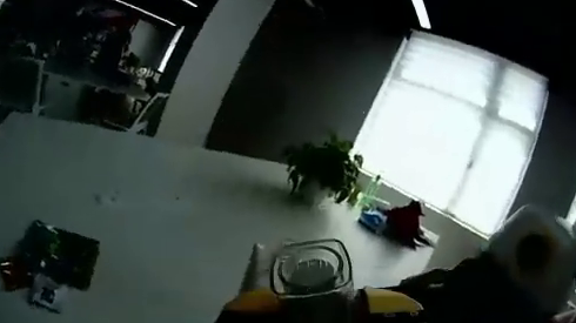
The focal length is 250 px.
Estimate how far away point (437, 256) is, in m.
2.19
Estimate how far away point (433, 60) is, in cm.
239.4
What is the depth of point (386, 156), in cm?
261.6
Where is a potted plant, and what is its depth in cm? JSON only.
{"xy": [322, 170], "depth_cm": 107.3}
